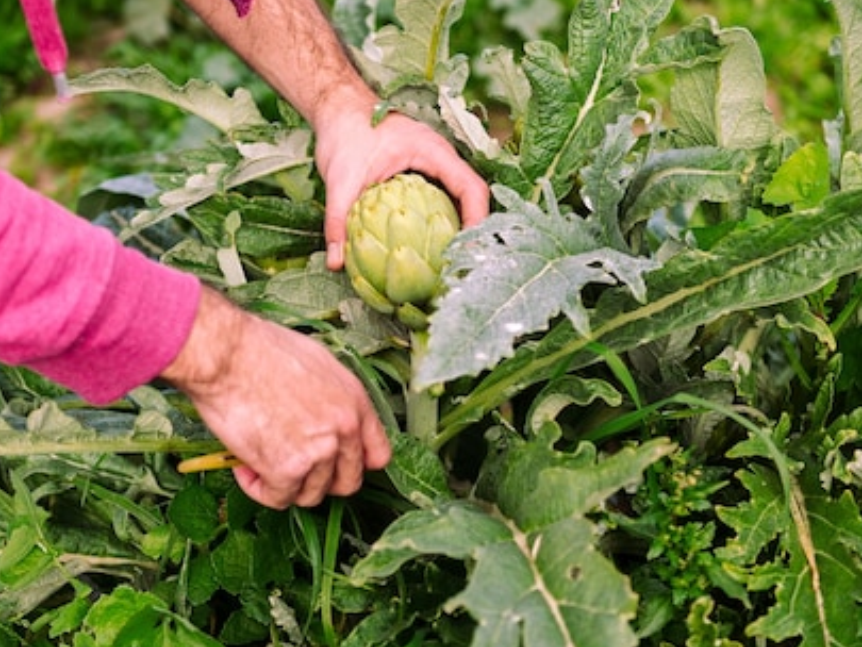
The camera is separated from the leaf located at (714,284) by 5 ft.
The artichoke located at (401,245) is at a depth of 5 ft.
